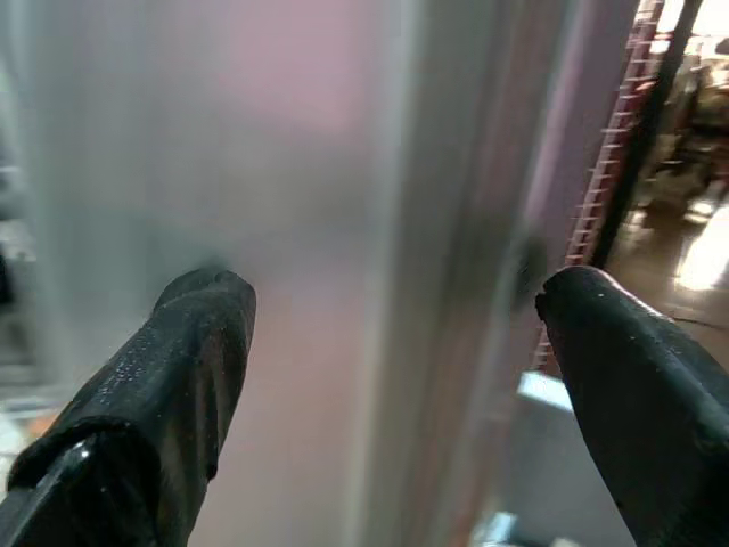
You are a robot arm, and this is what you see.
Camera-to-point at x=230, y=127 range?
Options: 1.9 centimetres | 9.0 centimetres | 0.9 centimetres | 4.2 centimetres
9.0 centimetres
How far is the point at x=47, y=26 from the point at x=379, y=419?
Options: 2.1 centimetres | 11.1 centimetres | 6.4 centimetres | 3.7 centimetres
11.1 centimetres
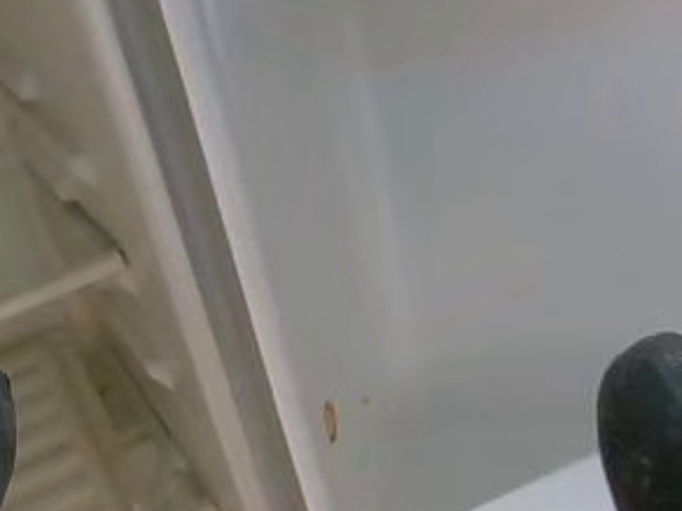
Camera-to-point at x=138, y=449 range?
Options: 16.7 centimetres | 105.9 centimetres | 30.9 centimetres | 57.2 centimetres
57.2 centimetres
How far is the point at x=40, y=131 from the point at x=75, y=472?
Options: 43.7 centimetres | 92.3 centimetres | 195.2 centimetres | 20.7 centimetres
20.7 centimetres
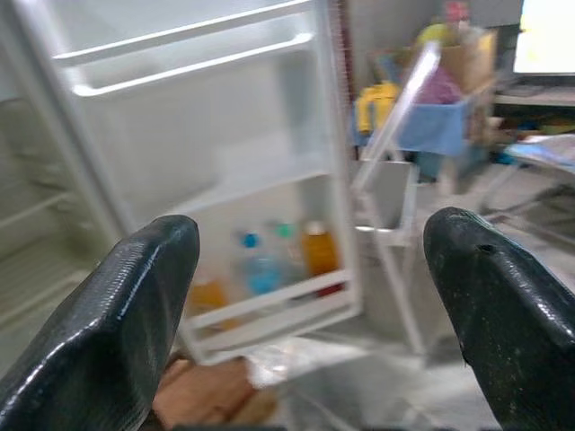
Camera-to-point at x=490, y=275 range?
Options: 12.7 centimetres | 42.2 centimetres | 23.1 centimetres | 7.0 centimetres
7.0 centimetres
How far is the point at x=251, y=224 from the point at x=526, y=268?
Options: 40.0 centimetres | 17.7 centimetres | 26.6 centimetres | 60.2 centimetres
60.2 centimetres
